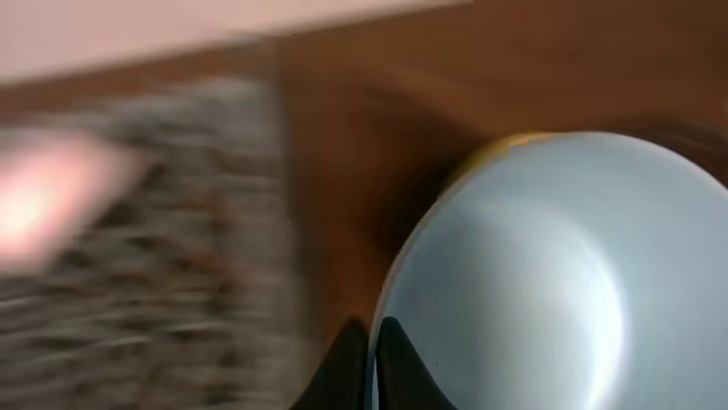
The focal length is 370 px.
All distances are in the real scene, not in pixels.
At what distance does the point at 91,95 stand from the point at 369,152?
30.4cm

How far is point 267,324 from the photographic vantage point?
11.12 inches

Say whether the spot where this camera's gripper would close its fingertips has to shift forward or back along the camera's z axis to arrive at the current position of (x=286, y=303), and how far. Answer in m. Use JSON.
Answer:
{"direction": "forward", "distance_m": 0.193}

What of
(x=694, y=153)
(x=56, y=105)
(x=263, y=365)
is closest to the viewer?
(x=263, y=365)

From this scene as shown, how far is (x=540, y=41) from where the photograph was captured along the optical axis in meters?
0.377

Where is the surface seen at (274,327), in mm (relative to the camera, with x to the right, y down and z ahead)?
(-70, 93, 281)

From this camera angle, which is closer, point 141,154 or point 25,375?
point 25,375

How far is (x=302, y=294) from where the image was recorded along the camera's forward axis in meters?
0.291

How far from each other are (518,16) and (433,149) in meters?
0.191

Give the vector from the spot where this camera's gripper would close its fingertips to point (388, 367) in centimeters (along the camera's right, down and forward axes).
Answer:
(0.5, -0.4, -2.8)

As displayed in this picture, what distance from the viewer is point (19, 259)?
0.309m

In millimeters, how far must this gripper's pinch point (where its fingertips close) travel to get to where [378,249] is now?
206

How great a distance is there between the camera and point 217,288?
0.964 ft

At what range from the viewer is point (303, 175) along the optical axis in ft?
1.098

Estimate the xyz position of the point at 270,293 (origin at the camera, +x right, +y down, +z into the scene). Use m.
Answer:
(-0.076, 0.069, 0.292)

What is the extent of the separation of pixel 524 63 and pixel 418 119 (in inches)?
4.97

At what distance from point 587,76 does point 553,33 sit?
2.44 inches

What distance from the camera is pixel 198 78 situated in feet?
1.276

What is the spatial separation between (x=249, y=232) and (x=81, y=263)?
0.142m

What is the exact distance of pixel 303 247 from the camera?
0.306 metres

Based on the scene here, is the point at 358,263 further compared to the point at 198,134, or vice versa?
the point at 198,134

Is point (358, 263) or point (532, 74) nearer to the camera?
point (358, 263)

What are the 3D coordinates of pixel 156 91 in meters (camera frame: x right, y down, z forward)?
(-0.220, -0.119, 0.383)

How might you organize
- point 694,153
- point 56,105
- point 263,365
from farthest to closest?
point 56,105 > point 694,153 > point 263,365

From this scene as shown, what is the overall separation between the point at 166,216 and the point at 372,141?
7.65 inches

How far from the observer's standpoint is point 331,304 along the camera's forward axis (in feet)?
0.941

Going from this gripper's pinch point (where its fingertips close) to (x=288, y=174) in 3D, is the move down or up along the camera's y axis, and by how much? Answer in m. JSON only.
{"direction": "up", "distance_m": 0.062}
